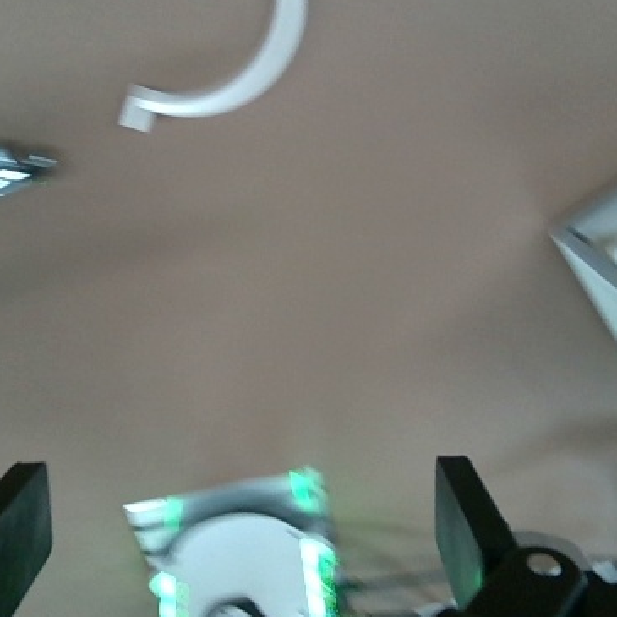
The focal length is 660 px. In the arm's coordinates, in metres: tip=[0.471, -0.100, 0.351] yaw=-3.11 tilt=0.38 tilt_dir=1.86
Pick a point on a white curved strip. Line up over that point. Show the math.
White curved strip: pixel (144, 102)
Spot straight below the gripper: (222, 105)
Offset right in the picture: about -0.055 m
Offset up in the picture: about 0.006 m
Picture right, in the arm's axes = (cos(yaw), sin(yaw)) = (cos(-3.11), sin(-3.11)) = (-1.000, -0.032)
Picture up, in the arm's axes = (-sin(yaw), cos(yaw)) = (0.032, -1.000)
Move = offset right * picture right + offset up * picture up = -0.055 * (-1.000, -0.032) + 0.006 * (0.032, -1.000) = (0.055, -0.004) m
Goal = tip + move = (0.471, -0.100) + (0.055, -0.004) = (0.526, -0.104) m
Distance to move = sqrt(0.055^2 + (-0.004)^2) = 0.055 m
Lined up already (within 0.02 m)? 0.055 >= 0.02, so no
